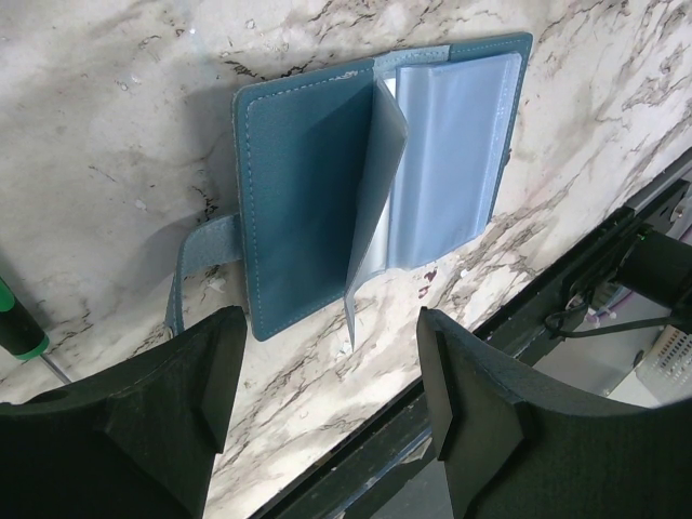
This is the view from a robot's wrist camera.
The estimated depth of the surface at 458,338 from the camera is 4 inches.
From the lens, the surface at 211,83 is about 5 inches away.
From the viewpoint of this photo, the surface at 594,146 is 12 inches away.
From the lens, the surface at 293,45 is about 5 inches away.
